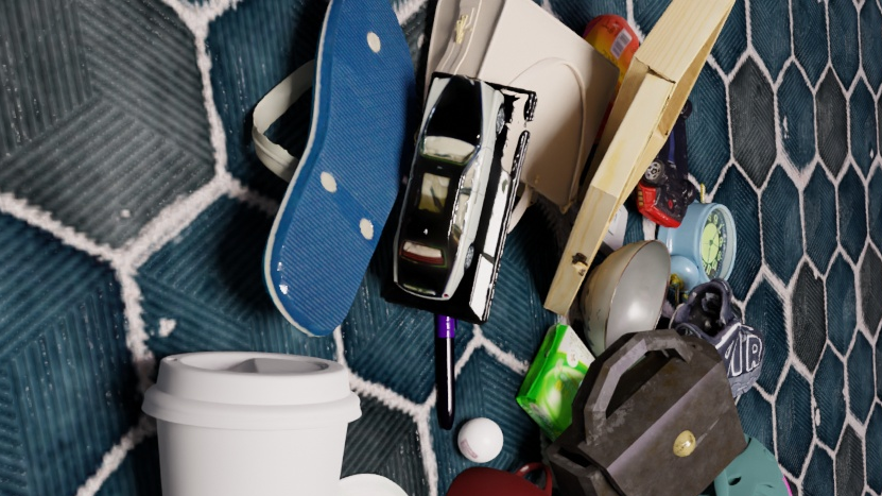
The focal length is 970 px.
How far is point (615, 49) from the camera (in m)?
0.992
